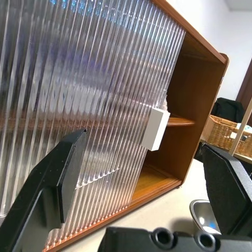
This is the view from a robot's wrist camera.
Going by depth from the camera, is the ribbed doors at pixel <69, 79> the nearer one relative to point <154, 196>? Yes.
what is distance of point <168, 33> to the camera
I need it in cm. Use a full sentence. Point <168, 33> has a depth from the camera of 25 cm.
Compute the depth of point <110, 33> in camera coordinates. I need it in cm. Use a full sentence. Point <110, 33> sits 19 cm from the camera.
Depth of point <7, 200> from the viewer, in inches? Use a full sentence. The z-distance from the camera to point <7, 200> is 7 in.
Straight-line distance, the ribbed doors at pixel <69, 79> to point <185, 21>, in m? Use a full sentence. Point <185, 21> lies at a distance from the ribbed doors at pixel <69, 79> of about 0.18 m.
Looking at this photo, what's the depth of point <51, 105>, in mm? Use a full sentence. From where the picture was taken, point <51, 105> is about 176 mm away.
